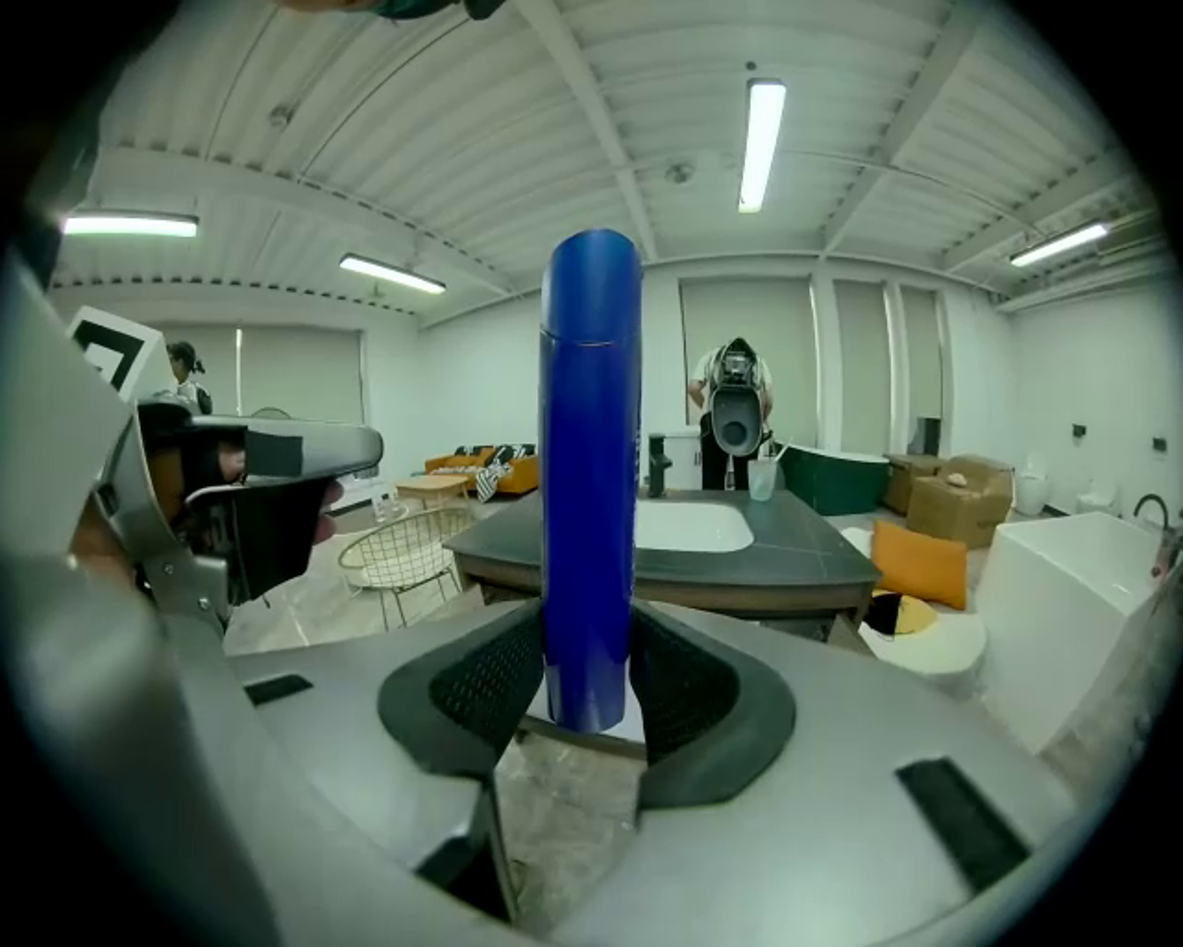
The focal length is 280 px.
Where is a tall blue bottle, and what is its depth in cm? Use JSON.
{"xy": [588, 380], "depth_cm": 7.8}
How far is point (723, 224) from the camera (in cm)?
203.5
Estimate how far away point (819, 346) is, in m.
2.385
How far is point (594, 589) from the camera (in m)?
0.085
